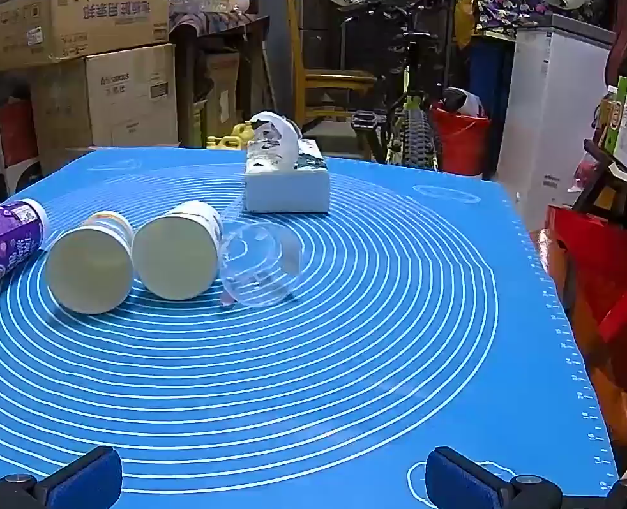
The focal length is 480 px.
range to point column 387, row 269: 42.0 cm
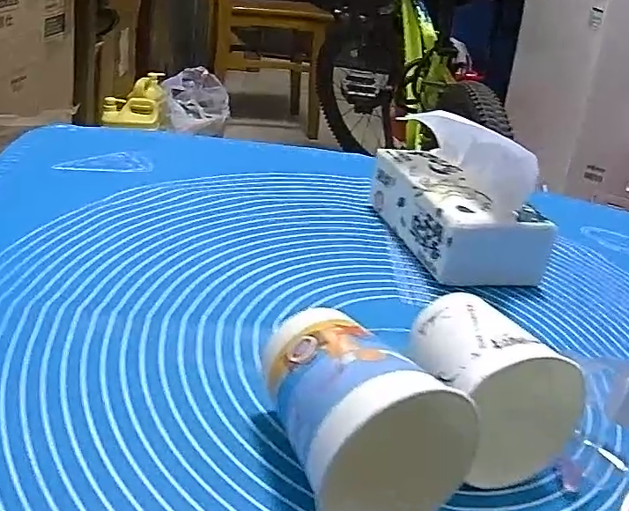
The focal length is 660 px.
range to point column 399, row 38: 151.6 cm
